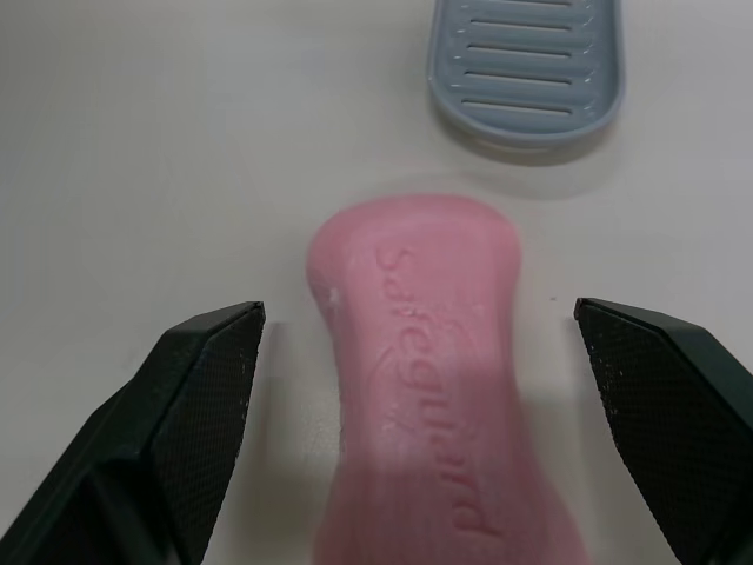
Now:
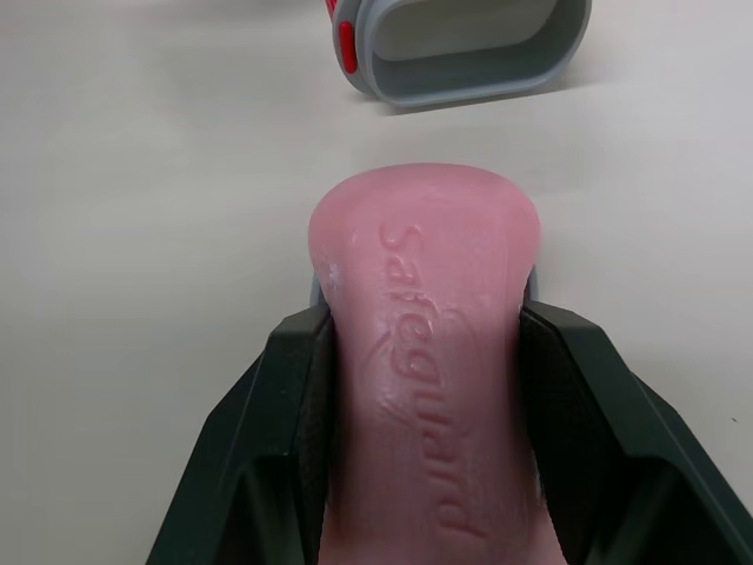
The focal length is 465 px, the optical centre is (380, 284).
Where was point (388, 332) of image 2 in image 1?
moved
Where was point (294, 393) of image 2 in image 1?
on the gripper
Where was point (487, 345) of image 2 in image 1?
moved
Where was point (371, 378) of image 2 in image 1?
moved
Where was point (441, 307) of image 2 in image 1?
moved
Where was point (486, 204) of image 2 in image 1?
moved
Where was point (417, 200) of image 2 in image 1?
moved
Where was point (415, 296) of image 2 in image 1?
moved
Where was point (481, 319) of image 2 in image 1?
moved
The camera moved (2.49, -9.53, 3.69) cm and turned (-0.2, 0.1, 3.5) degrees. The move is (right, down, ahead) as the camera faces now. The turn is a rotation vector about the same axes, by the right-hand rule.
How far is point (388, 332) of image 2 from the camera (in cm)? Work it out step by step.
Match in image 1: it moved, so can't triangulate
Estimated depth: about 7.7 cm
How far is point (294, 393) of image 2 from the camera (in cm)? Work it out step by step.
Match in image 1: it moves with the camera, so can't triangulate
Estimated depth: about 6.2 cm
